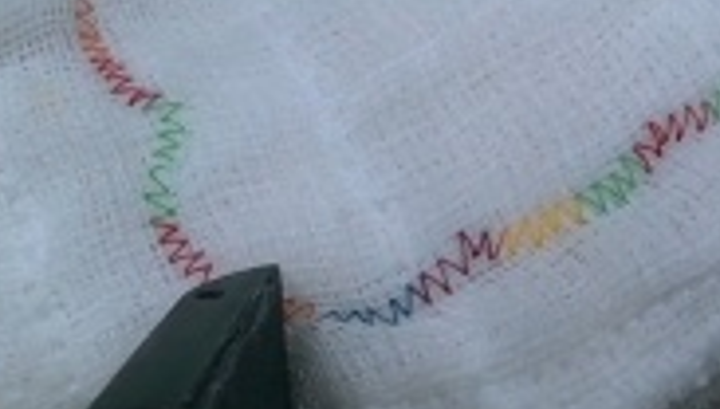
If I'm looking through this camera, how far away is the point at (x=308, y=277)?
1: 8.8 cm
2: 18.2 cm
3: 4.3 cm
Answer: 1
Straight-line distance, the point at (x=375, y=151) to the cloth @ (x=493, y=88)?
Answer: 1.5 cm.
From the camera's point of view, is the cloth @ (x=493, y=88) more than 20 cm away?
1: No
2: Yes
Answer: 1
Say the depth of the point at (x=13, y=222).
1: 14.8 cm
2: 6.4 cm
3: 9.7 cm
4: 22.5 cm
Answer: 3
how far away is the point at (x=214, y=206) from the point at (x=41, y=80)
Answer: 2.7 cm.
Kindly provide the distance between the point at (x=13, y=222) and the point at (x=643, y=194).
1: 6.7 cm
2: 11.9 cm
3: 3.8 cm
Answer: 1
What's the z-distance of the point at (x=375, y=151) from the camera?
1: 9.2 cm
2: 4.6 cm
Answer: 1
